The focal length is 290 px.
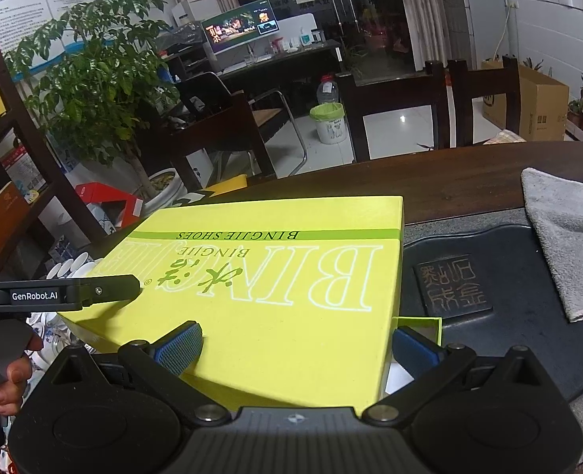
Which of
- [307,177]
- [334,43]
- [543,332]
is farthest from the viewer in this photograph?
[334,43]

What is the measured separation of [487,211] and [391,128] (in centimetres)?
230.3

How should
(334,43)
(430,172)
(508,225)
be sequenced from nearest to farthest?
(508,225)
(430,172)
(334,43)

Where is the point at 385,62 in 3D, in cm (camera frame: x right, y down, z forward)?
(118.3, -224.5, 316.2)

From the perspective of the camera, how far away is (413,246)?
1.294 ft

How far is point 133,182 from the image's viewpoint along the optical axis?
4.521ft

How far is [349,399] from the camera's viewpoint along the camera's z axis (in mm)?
94

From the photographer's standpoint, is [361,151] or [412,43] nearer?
[361,151]

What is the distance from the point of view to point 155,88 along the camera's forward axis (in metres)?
1.191

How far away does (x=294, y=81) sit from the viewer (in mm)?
2218

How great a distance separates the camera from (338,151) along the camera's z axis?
240.6 cm

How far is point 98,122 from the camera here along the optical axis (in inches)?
39.54

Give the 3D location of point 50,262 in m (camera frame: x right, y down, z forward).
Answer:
(-0.898, 0.076, 0.825)

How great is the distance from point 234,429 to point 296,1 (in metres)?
3.663

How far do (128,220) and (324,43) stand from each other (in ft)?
6.428

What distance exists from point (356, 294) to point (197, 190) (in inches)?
47.25

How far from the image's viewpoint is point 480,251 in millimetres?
351

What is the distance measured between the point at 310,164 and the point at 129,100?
1.549 meters

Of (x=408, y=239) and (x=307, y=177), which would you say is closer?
(x=408, y=239)

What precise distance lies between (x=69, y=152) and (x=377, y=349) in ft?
5.297

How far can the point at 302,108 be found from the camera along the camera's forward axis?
2.459 meters

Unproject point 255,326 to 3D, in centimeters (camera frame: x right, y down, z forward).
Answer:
(-1.7, 4.2, 13.5)

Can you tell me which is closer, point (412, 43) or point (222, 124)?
point (222, 124)
